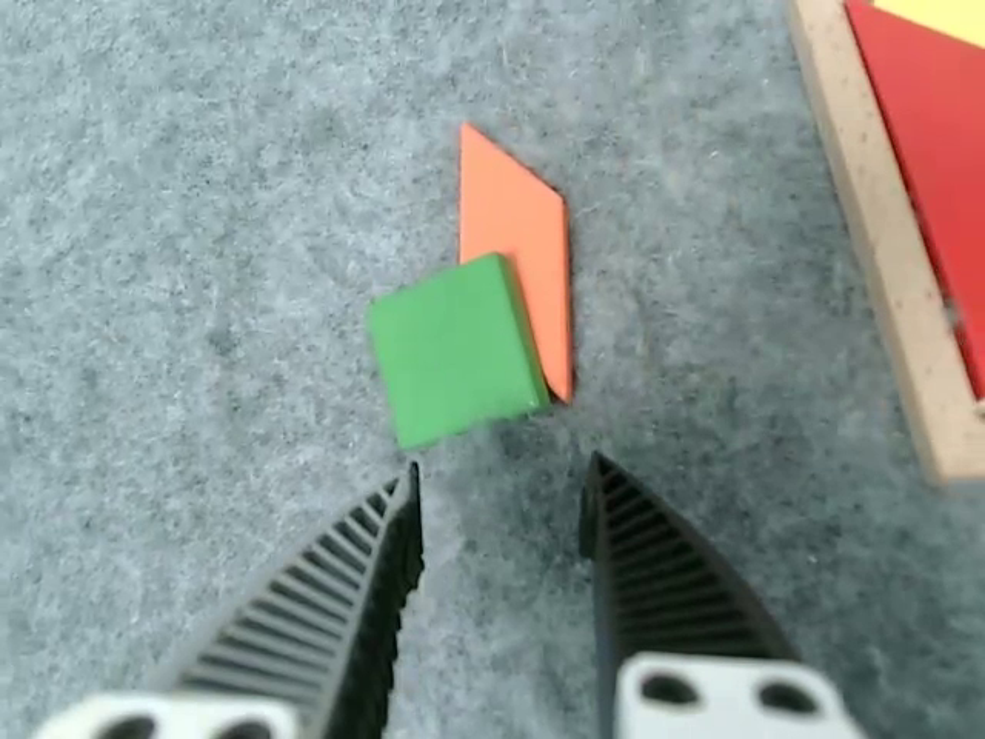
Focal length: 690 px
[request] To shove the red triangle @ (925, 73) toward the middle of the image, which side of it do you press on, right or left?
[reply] Right
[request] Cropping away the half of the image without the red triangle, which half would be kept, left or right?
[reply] Right
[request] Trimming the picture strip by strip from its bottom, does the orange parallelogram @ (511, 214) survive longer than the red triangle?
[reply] No
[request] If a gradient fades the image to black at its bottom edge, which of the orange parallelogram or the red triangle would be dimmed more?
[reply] The orange parallelogram
